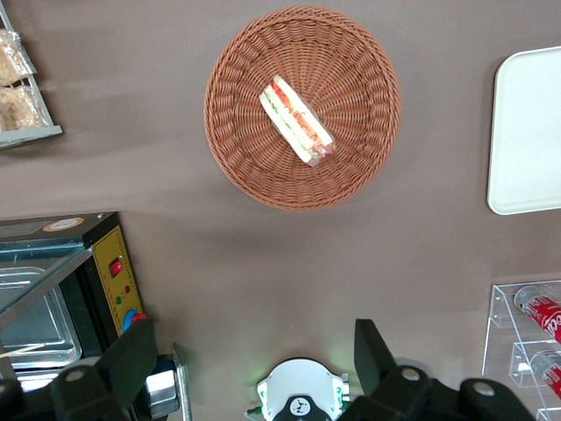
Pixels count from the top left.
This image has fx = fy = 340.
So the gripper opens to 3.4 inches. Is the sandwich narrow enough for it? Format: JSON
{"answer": true}

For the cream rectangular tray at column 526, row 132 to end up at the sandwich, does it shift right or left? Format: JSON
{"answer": "left"}

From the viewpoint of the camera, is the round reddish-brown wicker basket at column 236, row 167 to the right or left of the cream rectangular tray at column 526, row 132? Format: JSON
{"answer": "left"}

